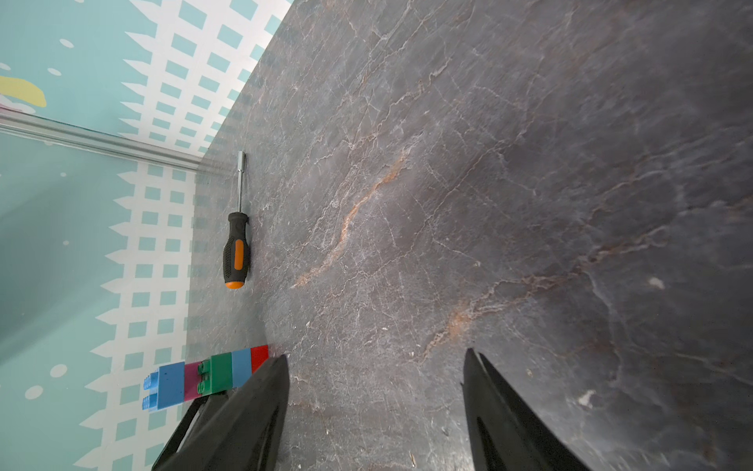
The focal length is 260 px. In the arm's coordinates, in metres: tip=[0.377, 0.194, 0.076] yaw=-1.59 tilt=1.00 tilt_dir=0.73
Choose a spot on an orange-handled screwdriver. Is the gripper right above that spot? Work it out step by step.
Orange-handled screwdriver: at (235, 252)
Going straight down, the gripper lands at: (462, 349)
Offset right in the picture ≈ -0.303 m
Offset up in the picture ≈ 0.068 m
Picture right, in the arm's axes = (cos(yaw), sin(yaw)) = (cos(-1.59), sin(-1.59)) = (-0.019, -1.000)
Picture up, in the arm's axes = (-sin(yaw), cos(yaw)) = (1.000, -0.019)
Move = offset right × picture right + offset up × picture up = -0.303 × (-0.019, -1.000) + 0.068 × (1.000, -0.019) = (0.074, 0.302) m
Target = tip + move = (0.377, 0.194) + (0.074, 0.302) = (0.451, 0.496) m
Length of the move = √(0.074² + 0.302²) = 0.311 m
Lined up (within 0.02 m)? 0.311 ≥ 0.02, so no
